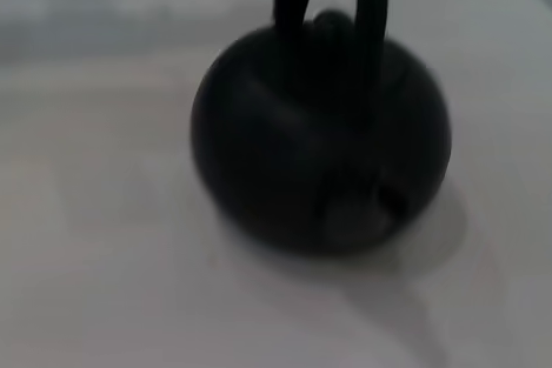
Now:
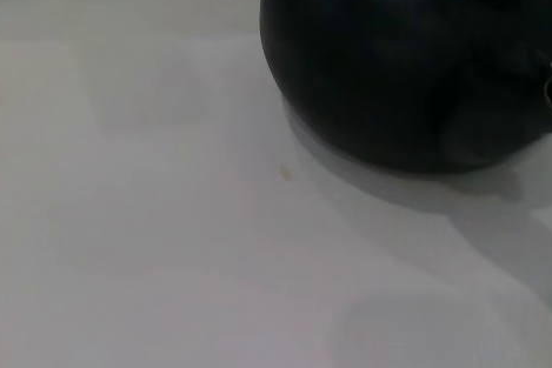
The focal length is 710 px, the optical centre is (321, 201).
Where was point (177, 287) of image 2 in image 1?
[123, 351]
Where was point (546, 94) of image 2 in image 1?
[381, 193]
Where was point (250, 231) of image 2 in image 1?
[183, 305]
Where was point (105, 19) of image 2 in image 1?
[69, 142]
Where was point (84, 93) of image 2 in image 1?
[51, 202]
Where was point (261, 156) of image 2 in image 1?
[194, 246]
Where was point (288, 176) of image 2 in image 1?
[216, 261]
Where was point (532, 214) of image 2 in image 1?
[409, 283]
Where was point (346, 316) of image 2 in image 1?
out of view
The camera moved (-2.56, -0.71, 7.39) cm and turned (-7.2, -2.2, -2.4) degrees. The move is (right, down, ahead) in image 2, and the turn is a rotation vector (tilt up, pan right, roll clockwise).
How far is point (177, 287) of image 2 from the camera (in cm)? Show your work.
In image 1: (123, 351)
Lens distortion: small
Corrected for the turn = (123, 351) rotated by (7.2, 2.2, 2.4) degrees = (151, 251)
Disparity in y = 251 - 287 = -36 px
Pixels from centre = 251 - 201 = 50 px
Depth = (focal length * move down - pixels from centre * move ahead) / disparity = (710 * (-0.71) - 50 * 7.39) / (-36) = (-504.1 - 369.5) / (-36) = -873.6 / (-36) = 24.3 cm
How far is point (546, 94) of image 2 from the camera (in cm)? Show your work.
In image 1: (381, 193)
Lens distortion: small
Corrected for the turn = (381, 193) rotated by (7.2, 2.2, 2.4) degrees = (411, 106)
Disparity in x = 411 - 546 = -135 px
Pixels from centre = 411 - 321 = 90 px
Depth = (focal length * move right - pixels from centre * move ahead) / disparity = (710 * (-2.56) - 90 * 7.39) / (-135) = (-1817.6 - 665.1) / (-135) = -2482.7 / (-135) = 18.4 cm
